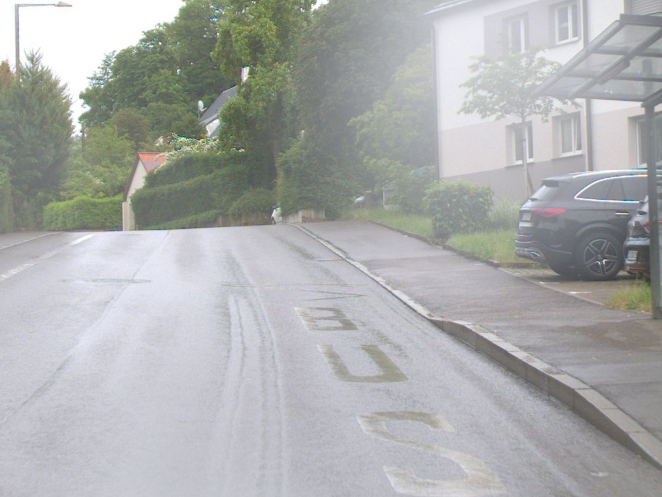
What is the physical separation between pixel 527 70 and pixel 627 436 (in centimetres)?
3412

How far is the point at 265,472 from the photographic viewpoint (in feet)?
36.7

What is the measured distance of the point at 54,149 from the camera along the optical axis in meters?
67.0

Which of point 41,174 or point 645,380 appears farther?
point 41,174

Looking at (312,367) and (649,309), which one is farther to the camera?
(649,309)

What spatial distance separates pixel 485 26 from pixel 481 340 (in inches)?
1315

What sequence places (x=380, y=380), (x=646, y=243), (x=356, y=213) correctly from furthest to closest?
(x=356, y=213), (x=646, y=243), (x=380, y=380)

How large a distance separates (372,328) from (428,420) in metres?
8.59

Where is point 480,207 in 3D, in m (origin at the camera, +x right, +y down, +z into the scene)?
(3.21, -0.86, 42.88)

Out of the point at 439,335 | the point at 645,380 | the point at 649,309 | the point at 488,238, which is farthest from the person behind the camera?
the point at 488,238

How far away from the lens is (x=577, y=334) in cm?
1892

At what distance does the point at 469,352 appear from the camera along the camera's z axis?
744 inches

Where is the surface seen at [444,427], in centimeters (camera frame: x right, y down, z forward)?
(75, 117, 1313)

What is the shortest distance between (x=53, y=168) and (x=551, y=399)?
5250cm

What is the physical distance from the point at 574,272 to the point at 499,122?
21.9m

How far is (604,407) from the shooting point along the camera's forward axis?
13.6 meters

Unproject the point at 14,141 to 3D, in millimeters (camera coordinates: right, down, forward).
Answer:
(-9408, -3158, 59462)

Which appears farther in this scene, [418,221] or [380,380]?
[418,221]

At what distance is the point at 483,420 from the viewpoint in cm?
1372

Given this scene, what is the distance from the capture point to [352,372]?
56.2ft

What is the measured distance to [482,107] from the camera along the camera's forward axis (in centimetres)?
4673

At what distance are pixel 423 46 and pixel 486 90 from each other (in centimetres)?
1311

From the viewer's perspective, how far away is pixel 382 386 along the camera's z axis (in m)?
15.5
